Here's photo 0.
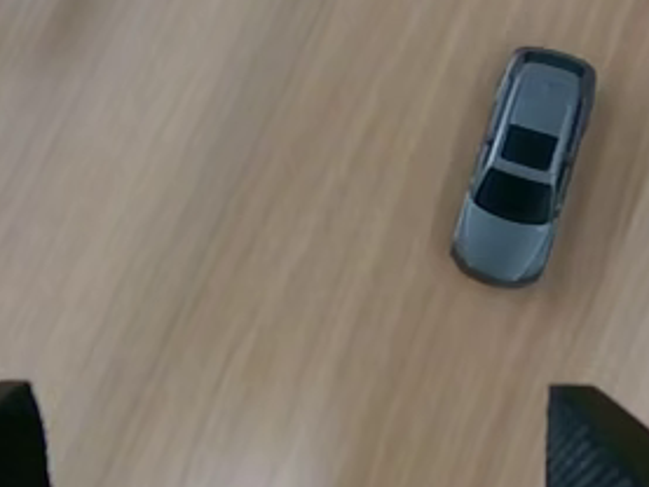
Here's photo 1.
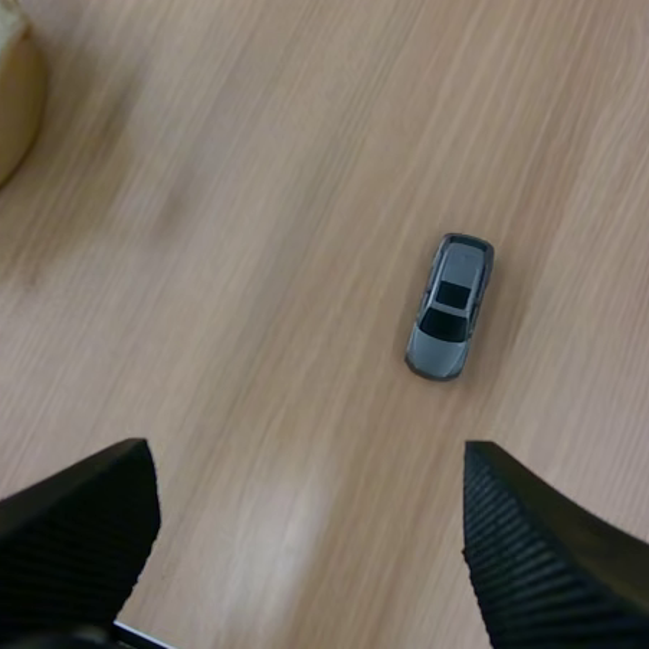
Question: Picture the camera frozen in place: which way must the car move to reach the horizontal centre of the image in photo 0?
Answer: Left

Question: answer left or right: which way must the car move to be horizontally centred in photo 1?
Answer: Left

